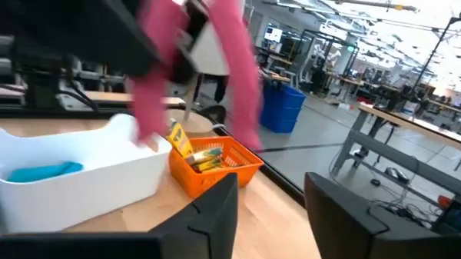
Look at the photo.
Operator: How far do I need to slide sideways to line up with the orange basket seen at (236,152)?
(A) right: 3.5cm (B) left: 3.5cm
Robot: B
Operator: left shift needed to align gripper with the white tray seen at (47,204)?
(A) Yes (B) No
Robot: A
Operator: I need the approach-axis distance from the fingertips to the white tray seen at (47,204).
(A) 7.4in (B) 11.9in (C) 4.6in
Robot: C
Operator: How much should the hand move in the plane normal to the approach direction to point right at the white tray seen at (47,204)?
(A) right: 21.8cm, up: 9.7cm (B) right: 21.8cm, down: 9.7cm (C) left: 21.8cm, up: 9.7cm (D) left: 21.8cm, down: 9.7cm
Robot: D
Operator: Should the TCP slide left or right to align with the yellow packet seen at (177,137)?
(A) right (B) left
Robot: B
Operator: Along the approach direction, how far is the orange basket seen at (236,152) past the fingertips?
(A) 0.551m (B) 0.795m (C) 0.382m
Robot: C
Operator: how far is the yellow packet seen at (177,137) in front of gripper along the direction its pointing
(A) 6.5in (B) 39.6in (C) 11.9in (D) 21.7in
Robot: C
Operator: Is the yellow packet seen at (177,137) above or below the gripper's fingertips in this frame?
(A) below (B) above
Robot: B
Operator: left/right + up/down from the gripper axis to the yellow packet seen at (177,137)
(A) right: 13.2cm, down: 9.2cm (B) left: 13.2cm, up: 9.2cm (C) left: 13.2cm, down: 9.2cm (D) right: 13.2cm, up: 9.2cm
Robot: C
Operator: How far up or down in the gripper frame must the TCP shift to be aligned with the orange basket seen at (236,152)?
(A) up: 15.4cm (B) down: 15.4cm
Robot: B
